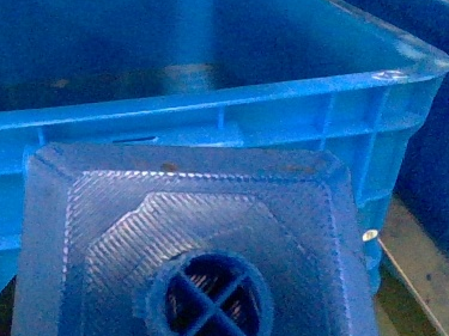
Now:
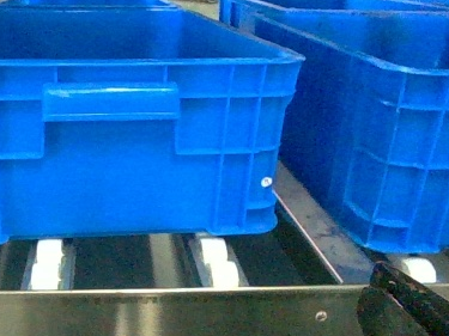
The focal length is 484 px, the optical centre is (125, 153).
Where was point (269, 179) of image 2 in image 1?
[375, 232]
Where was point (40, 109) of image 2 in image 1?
[23, 186]
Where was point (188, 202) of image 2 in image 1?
hidden
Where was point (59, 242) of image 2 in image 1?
hidden
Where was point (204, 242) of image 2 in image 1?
hidden
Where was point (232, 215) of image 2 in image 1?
hidden
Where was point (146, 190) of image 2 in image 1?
hidden
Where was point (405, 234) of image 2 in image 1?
out of view
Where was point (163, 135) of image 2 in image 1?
hidden
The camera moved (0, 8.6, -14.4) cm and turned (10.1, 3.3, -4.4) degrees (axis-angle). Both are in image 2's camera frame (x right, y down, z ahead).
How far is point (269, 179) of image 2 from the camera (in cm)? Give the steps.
In image 1: (375, 232)
Lens distortion: small
Corrected for the turn = (375, 232) rotated by (-10.1, -3.3, 4.4) degrees = (342, 338)
Shift in y = 338 - 179 = 159 px
Pixels from centre = 338 - 153 = 185 px
Depth = (focal length * move down - pixels from centre * move ahead) / shift = (484 * 8.6 - 185 * (-14.4)) / 159 = (4162.4 - (-2664)) / 159 = 6826.4 / 159 = 42.9 cm
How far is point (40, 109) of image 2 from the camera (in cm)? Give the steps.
In image 1: (23, 186)
Lens distortion: small
Corrected for the turn = (23, 186) rotated by (-10.1, -3.3, 4.4) degrees = (-15, 265)
Shift in y = 265 - 109 = 156 px
Pixels from centre = 265 - 153 = 112 px
Depth = (focal length * move down - pixels from centre * move ahead) / shift = (484 * 8.6 - 112 * (-14.4)) / 156 = (4162.4 - (-1612.8)) / 156 = 5775.2 / 156 = 37.0 cm
